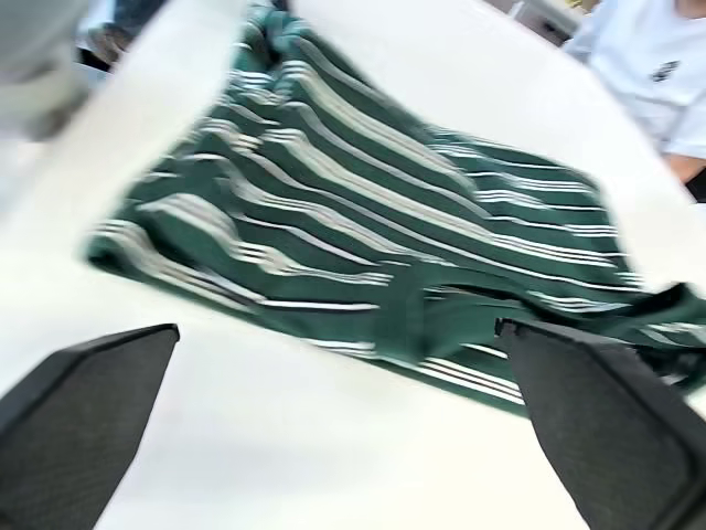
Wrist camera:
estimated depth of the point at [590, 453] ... 6 centimetres
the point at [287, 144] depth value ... 20 centimetres
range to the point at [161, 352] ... 9 centimetres
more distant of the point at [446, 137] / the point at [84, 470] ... the point at [446, 137]
